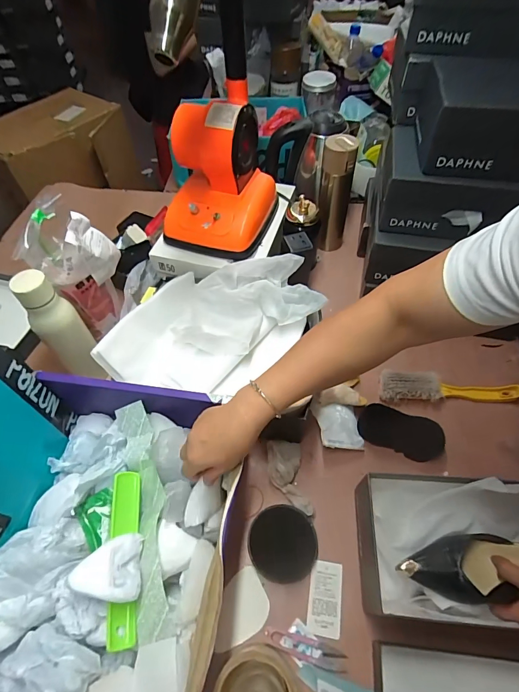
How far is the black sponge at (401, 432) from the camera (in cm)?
60.6
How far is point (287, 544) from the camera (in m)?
0.497
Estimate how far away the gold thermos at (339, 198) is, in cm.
79.2
